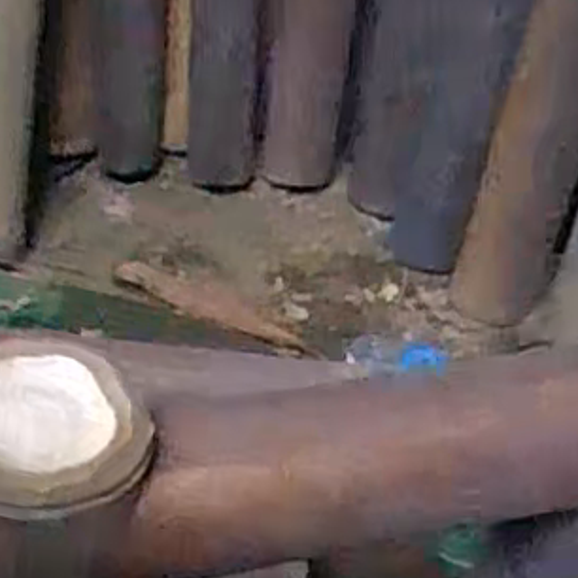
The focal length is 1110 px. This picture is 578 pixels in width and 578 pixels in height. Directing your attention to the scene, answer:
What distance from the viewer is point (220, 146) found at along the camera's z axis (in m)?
1.165

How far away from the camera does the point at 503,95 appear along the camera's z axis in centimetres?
101.2

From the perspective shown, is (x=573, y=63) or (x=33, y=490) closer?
(x=33, y=490)

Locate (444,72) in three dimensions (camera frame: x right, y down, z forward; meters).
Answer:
(0.133, -0.185, 1.024)

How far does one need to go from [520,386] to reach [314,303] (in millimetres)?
670

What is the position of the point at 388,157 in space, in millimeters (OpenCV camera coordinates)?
(95, -126, 1139)

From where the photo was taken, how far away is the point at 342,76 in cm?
104.3

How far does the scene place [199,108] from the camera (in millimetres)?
1122

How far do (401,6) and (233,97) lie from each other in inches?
9.09

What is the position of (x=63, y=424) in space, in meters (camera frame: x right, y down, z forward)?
(-0.069, 0.041, 0.335)

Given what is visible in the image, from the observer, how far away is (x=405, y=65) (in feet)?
3.354

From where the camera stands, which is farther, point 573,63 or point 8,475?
point 573,63

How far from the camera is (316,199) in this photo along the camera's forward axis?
116.5 cm

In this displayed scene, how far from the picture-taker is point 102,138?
1176 millimetres

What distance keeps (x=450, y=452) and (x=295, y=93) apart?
747mm

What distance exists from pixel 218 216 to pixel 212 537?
81.3 cm

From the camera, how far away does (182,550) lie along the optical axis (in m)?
0.367

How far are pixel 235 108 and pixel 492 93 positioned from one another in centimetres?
24.3

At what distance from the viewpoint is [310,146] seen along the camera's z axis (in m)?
1.159

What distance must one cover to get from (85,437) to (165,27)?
75.3 centimetres
